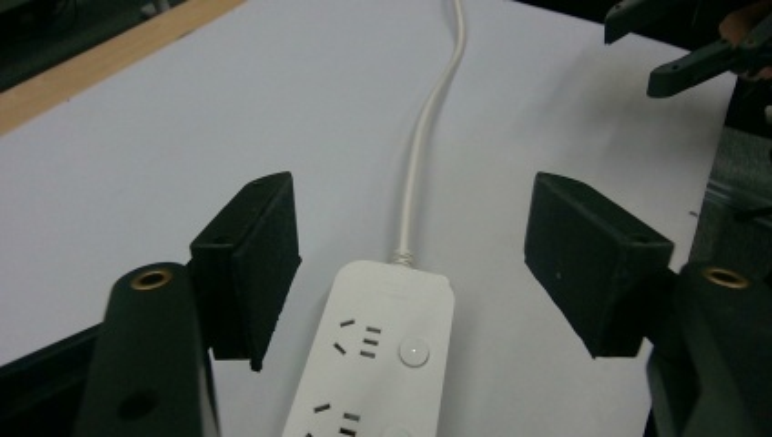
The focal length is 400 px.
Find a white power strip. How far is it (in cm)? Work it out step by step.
Position in the image: (368, 396)
Opposite edges: (311, 346), (444, 366)
Size in the image = √((444 - 311)² + (366 - 346)²) = 134 px
Real size ≈ 6.8 cm
Depth = focal length · real size / size in the image = 400 · 6.8 / 134 = 20.3 cm
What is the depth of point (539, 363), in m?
0.226
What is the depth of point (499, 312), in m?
0.244
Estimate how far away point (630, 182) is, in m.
0.305
